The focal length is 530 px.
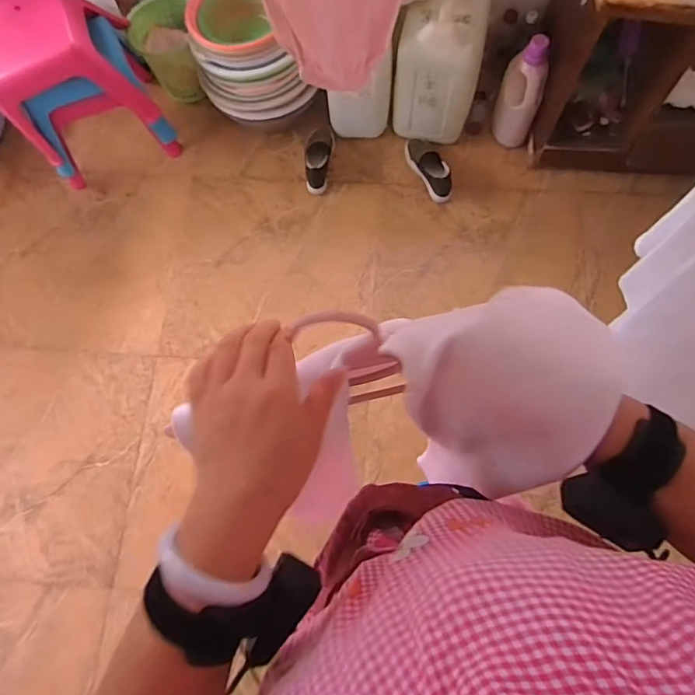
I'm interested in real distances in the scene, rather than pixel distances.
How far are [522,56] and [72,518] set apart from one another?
168.8cm

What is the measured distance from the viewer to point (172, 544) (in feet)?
1.021

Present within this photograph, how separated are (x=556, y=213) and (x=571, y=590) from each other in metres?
1.536

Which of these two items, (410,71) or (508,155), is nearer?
(410,71)

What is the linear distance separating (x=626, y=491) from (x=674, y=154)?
1.500 meters

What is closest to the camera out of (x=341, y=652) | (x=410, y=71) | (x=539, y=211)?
(x=341, y=652)

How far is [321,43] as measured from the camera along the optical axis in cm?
61.2

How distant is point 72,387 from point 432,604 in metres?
1.423

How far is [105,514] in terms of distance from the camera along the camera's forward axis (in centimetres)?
131.5

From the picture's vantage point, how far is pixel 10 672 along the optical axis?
1208 mm

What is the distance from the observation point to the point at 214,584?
1.000ft

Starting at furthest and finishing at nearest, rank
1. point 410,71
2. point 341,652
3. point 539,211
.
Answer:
1. point 539,211
2. point 410,71
3. point 341,652

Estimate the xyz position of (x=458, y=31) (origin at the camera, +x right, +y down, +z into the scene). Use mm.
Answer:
(283, -809, 1341)

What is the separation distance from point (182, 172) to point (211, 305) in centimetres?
48.6

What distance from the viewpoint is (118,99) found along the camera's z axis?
4.692 feet

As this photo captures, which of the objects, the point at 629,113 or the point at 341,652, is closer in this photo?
the point at 341,652

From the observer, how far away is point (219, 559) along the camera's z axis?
0.306 meters

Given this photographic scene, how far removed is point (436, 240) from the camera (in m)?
1.592

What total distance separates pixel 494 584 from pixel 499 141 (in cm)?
162.7

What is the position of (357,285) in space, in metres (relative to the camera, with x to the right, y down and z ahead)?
(0.030, -0.181, 1.536)

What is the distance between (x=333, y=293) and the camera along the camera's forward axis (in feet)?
4.952

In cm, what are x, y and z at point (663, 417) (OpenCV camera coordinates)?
(23.3, 5.1, 39.3)
